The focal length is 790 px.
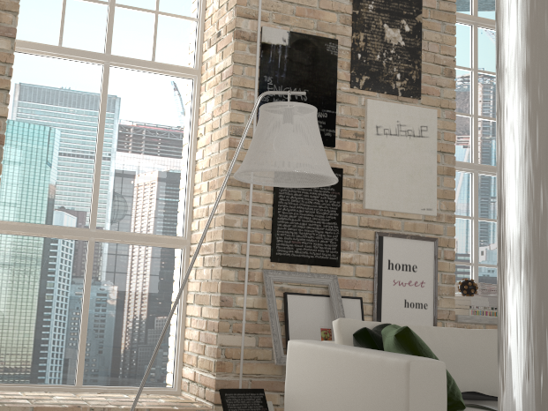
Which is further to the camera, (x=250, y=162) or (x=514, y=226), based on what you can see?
(x=250, y=162)

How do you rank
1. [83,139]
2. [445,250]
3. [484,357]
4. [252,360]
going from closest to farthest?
[484,357]
[252,360]
[83,139]
[445,250]

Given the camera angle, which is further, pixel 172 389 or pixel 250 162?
pixel 172 389

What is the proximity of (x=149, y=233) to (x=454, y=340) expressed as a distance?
2339mm

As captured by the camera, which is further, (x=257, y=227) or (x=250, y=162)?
(x=257, y=227)

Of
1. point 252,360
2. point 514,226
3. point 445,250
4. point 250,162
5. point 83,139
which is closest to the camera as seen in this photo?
point 514,226

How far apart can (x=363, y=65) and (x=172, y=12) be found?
1.48 meters

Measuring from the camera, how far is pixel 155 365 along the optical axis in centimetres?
554

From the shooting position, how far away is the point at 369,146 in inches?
220

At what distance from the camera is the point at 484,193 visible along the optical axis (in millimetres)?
6874

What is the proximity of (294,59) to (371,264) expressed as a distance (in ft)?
4.93

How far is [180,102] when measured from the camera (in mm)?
5792

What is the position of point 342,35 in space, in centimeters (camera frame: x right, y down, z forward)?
(49, -121, 562)

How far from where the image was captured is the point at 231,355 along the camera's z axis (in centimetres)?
505

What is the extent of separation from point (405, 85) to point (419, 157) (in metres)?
0.54

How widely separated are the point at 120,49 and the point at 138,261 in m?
1.55

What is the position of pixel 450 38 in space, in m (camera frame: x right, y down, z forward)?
(1.32, -1.26, 6.01)

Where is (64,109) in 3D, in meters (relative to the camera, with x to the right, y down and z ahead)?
(-1.47, -0.67, 5.42)

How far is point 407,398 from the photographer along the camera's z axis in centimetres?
311

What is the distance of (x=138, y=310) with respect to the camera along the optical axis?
552 cm

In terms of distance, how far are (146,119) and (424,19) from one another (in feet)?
7.20

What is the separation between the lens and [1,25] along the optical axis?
4.61 meters

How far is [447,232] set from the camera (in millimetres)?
5828
